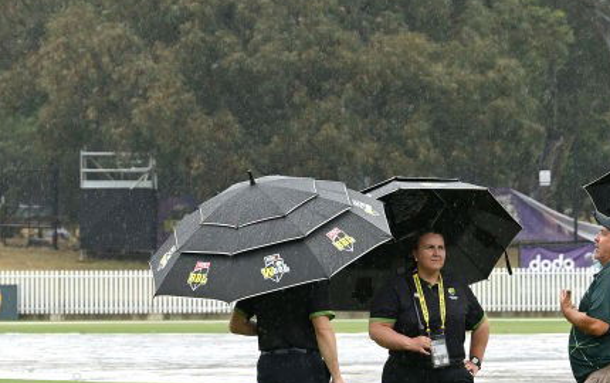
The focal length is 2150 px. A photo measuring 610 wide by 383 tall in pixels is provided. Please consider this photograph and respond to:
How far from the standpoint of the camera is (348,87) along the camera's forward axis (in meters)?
63.6

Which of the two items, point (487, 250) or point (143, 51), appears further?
point (143, 51)

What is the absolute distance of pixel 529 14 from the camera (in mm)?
70987

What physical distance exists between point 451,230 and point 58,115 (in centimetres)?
5416

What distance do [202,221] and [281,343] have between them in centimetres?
86

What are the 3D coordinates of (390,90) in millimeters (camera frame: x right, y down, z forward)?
(2557, -3029, 64048)

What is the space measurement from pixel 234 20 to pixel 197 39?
189 cm

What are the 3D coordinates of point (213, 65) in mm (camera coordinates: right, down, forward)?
(-2699, -3713, 63697)

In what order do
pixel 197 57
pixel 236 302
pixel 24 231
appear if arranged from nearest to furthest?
pixel 236 302, pixel 197 57, pixel 24 231

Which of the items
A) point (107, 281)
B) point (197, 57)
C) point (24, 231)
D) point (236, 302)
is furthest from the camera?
point (24, 231)

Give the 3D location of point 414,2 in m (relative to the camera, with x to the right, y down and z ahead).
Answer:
(3.46, -5.98, 67.58)

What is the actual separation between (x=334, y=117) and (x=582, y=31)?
63.4 feet

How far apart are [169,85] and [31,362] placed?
28.6m

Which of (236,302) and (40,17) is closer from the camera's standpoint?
(236,302)

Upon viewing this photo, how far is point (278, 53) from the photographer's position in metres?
62.9

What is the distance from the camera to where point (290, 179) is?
42.4 feet

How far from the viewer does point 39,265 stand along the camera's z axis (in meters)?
66.1

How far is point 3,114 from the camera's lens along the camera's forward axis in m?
72.6

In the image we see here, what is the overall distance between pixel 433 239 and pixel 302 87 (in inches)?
2011

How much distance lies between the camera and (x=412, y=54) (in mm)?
63810

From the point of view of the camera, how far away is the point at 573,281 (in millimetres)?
52505

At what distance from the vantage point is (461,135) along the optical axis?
217ft

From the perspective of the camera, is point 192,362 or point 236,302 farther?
point 192,362
